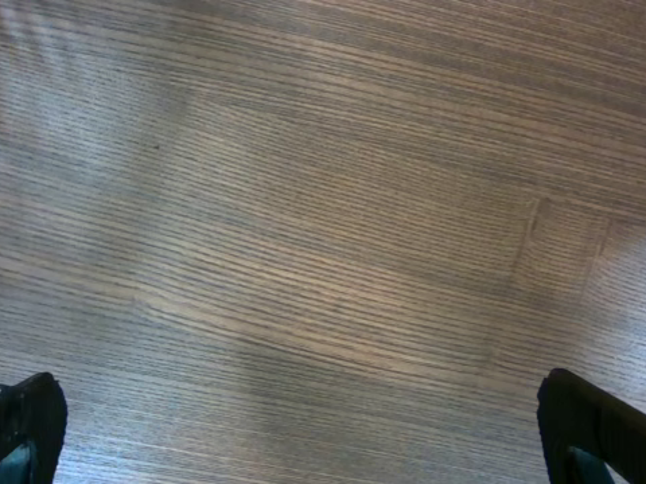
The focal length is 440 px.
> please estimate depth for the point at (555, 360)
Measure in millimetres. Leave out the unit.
211
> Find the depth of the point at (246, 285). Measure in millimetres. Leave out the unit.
196
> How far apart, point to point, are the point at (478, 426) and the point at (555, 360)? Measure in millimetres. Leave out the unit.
49
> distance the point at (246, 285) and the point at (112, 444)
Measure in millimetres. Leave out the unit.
95
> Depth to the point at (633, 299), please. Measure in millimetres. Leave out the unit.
212
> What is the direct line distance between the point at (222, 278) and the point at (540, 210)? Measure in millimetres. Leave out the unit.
150
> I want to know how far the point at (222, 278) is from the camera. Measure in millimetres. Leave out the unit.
195
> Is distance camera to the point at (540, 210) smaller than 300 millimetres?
yep
